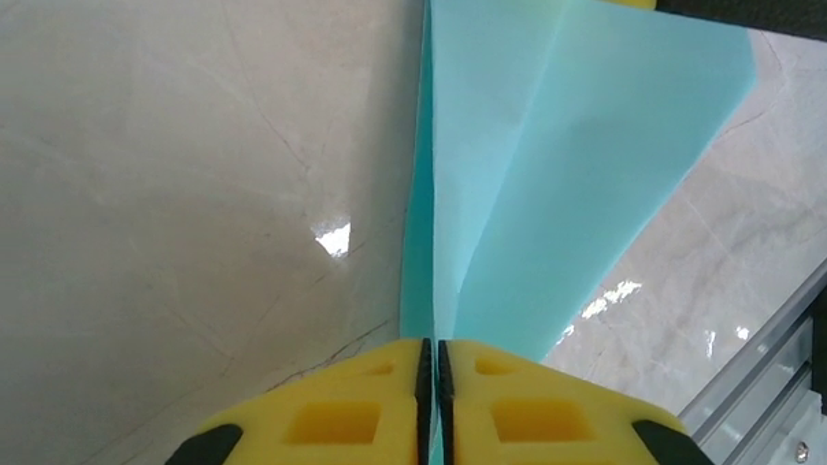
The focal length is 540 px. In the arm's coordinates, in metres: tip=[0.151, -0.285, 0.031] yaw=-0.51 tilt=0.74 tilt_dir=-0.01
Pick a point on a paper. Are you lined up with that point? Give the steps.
Paper: at (589, 136)
Spot straight below the gripper: (382, 334)
Offset right in the image ≈ 0.061 m
Offset up in the image ≈ 0.036 m
Image right, in the arm's axes = (cos(yaw), sin(yaw)) = (cos(-0.51), sin(-0.51)) = (0.873, -0.488)
Image up, in the arm's axes = (-sin(yaw), cos(yaw)) = (0.488, 0.873)
Move = offset right × image right + offset up × image up = 0.061 × (0.873, -0.488) + 0.036 × (0.488, 0.873) = (0.071, 0.002) m
Target = tip + move = (0.151, -0.285) + (0.071, 0.002) = (0.222, -0.283) m
Length of the move = √(0.071² + 0.002²) = 0.071 m
Lined up (within 0.02 m)? 0.071 ≥ 0.02, so no
